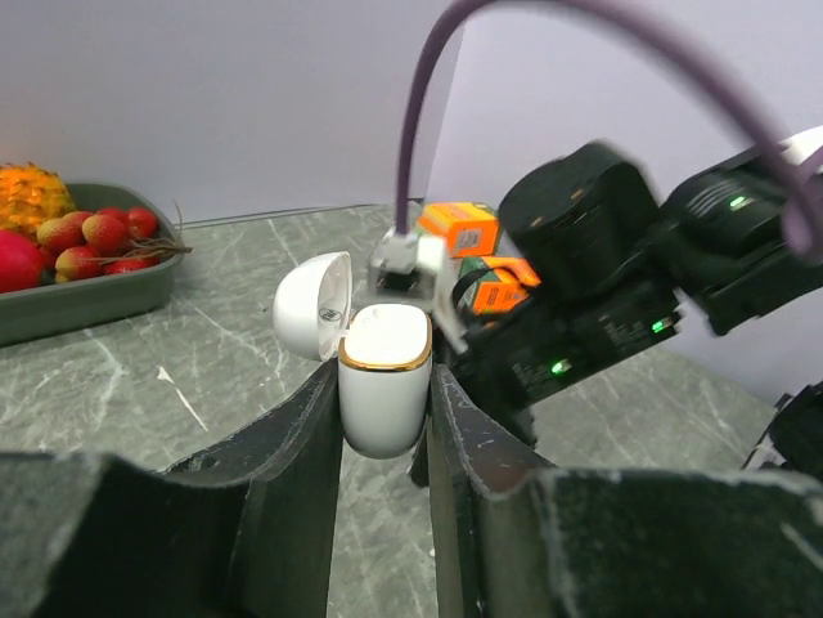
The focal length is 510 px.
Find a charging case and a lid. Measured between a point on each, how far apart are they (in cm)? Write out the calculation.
Charging case: pixel (381, 346), depth ≈ 11.9 cm
Lid: pixel (313, 296), depth ≈ 11.6 cm
Gap in the image plane ≈ 1.9 cm
Depth gap = 11.9 - 11.6 = 0.3 cm
Distance = √(gap in the image plane² + depth gap²) = √(1.9² + 0.3²) = 1.9 cm
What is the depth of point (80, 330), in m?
0.503
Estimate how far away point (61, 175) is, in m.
0.630
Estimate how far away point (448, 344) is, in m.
0.293
